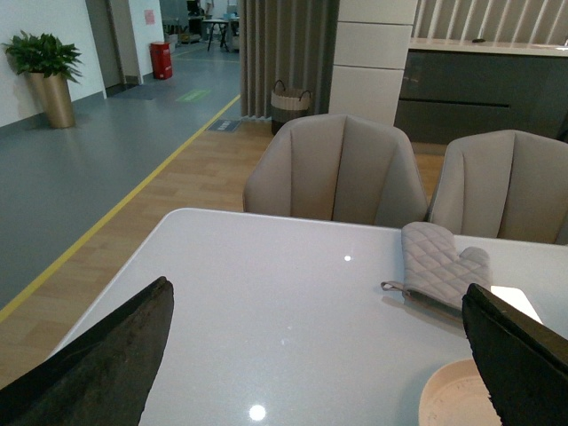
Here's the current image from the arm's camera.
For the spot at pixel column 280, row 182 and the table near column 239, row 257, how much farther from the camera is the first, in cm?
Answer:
About 18 cm.
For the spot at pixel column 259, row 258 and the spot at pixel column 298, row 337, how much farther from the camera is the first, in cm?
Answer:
About 18 cm.
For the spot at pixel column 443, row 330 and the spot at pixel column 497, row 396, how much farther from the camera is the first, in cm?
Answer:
About 44 cm.
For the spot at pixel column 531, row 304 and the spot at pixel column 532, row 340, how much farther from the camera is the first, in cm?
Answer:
About 50 cm.
